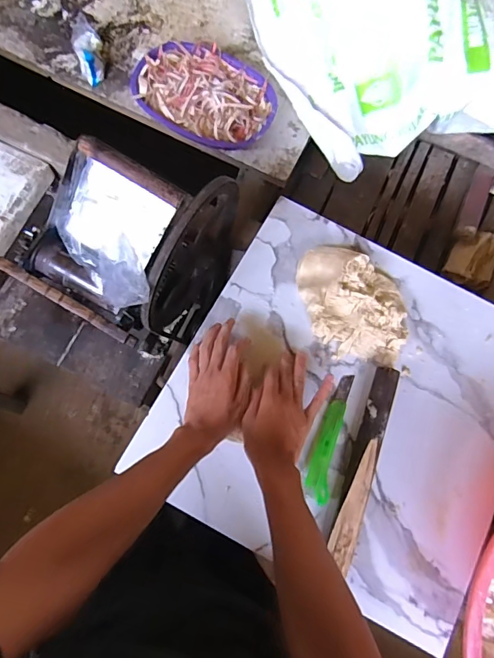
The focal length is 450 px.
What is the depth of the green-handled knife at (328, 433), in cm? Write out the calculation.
Edge pixels: (343, 376), (317, 506)
True span across the view ≈ 18.8 cm
Span in pixels = √((343 − 317)² + (506 − 376)²) = 133 px
Distance from the camera = focal length × true span / span in pixels = 450 × 18.8 / 133 = 63.6 cm
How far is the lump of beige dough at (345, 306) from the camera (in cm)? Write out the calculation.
Edge pixels: (348, 247), (349, 365)
True span across the view ≈ 17.8 cm
Span in pixels = √((349 − 348)² + (365 − 247)²) = 118 px
Distance from the camera = focal length × true span / span in pixels = 450 × 17.8 / 118 = 67.9 cm
